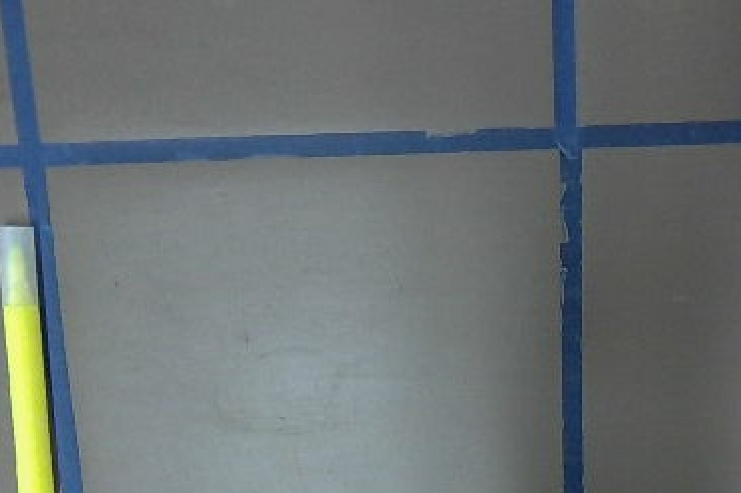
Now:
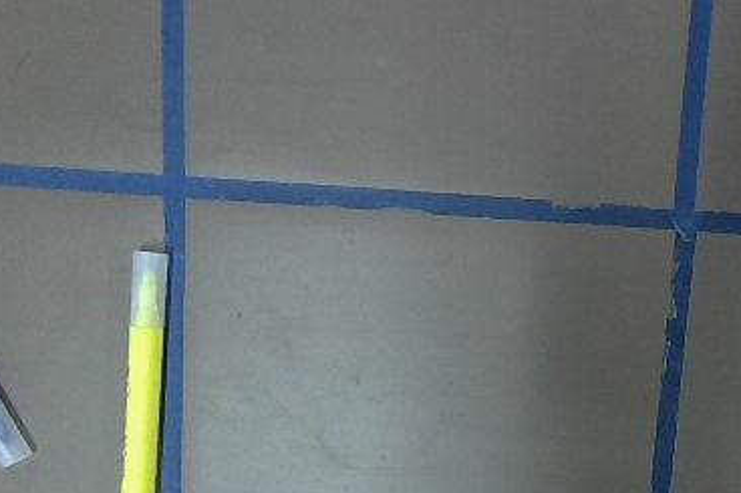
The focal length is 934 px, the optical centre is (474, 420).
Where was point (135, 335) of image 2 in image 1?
[10, 314]
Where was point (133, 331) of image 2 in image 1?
[7, 310]
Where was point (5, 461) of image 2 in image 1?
out of view
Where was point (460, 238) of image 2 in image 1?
[334, 180]
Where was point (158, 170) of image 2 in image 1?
[12, 140]
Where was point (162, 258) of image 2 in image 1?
[27, 232]
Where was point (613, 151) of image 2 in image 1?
[483, 72]
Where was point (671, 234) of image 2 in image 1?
[555, 153]
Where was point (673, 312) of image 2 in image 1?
[566, 236]
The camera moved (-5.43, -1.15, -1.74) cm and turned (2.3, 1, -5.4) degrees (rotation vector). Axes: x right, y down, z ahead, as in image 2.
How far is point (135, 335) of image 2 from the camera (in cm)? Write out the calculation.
Same point in image 1: (10, 314)
Lens distortion: small
With the camera's turn undone = (10, 314) rotated by (-2.3, -1, 5.4) degrees = (2, 307)
Shift in x = 2 − 135 = -133 px
Pixels from centre = 2 − 474 = -472 px
Depth = (focal length × move right − pixels from centre × move ahead) ÷ shift = (934 × (-5.43) − (-472) × (-1.74)) ÷ (-133) = (-5071.62 − 821.28) ÷ (-133) = -5892.9 ÷ (-133) = 44.3 cm
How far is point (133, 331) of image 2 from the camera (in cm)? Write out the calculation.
Same point in image 1: (7, 310)
Lens distortion: small
With the camera's turn undone = (7, 310) rotated by (-2.3, -1, 5.4) degrees = (0, 303)
Shift in x = 0 − 133 = -133 px
Pixels from centre = 0 − 474 = -474 px
Depth = (focal length × move right − pixels from centre × move ahead) ÷ shift = (934 × (-5.43) − (-474) × (-1.74)) ÷ (-133) = (-5071.62 − 824.76) ÷ (-133) = -5896.38 ÷ (-133) = 44.3 cm
